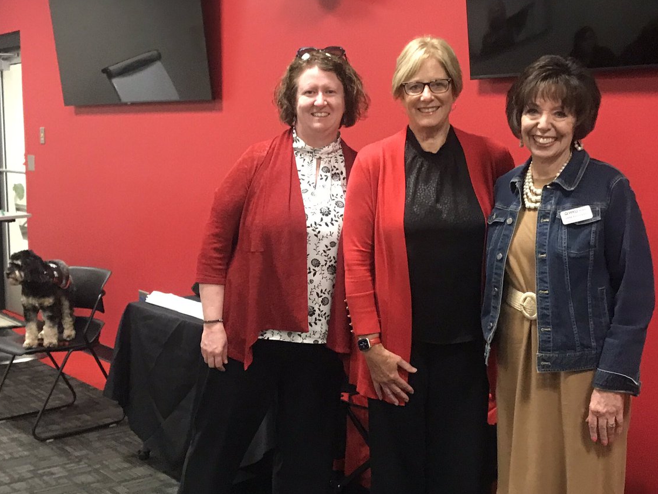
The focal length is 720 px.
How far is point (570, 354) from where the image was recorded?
1.58 m

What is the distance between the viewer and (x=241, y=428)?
2069 mm

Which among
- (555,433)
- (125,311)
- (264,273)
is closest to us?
(555,433)

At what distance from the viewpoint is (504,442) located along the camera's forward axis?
1.76m

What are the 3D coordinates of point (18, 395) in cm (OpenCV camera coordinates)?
(-173, 83, 402)

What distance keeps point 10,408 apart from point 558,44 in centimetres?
325

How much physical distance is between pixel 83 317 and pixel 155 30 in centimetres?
157

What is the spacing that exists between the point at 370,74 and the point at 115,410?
2.20 metres

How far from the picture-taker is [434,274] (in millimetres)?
1731

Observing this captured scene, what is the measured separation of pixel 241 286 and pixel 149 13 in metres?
2.42

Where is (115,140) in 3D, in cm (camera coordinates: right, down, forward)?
(-134, -67, 450)

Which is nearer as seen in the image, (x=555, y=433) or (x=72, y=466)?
(x=555, y=433)

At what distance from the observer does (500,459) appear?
1.79m

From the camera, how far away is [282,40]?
10.8 feet

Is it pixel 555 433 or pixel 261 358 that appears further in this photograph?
pixel 261 358

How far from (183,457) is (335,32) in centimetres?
184

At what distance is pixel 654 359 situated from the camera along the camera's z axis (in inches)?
86.3

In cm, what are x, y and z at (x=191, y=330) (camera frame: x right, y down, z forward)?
(-53, 32, 275)

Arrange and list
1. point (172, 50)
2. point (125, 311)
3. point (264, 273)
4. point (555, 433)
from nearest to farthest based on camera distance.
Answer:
point (555, 433) < point (264, 273) < point (125, 311) < point (172, 50)

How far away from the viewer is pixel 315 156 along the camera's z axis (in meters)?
2.01

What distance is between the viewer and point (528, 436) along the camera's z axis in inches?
66.1

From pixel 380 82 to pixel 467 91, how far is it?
1.43 ft

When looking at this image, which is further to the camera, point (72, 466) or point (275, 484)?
point (72, 466)
